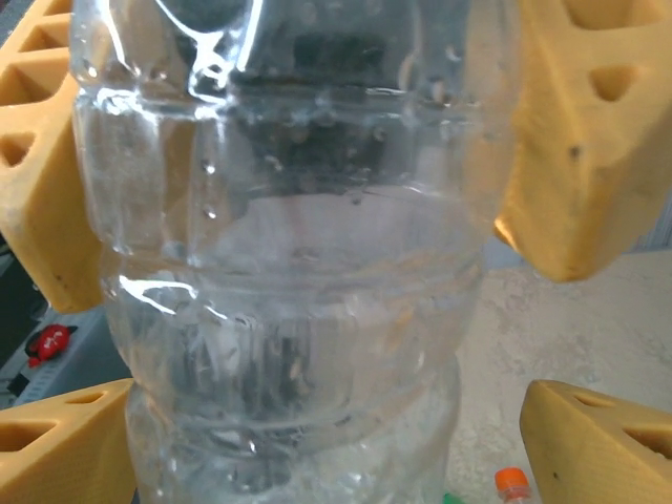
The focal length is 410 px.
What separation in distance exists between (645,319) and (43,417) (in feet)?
2.24

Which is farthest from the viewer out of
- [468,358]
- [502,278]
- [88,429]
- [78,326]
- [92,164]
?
[78,326]

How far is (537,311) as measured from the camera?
604 mm

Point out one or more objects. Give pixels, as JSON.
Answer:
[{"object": "clear bottle", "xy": [285, 264]}]

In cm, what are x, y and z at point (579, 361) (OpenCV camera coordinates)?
(31.7, 14.5, 52.9)

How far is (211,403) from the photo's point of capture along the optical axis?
0.197ft

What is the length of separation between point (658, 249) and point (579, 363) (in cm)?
28.4

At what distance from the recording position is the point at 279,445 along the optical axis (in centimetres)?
6.4

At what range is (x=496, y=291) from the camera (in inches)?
25.71

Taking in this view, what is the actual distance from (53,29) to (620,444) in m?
0.12

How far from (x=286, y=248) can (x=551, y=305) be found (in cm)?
65.4

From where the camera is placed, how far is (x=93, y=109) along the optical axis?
4.9 cm

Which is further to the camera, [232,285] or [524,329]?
[524,329]

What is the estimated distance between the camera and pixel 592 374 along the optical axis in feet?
1.68

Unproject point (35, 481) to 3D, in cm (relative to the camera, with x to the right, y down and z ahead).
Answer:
(-4.4, 3.4, 6.0)

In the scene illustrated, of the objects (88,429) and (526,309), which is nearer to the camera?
(88,429)

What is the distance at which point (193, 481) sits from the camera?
2.67 inches

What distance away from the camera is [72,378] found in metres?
0.70
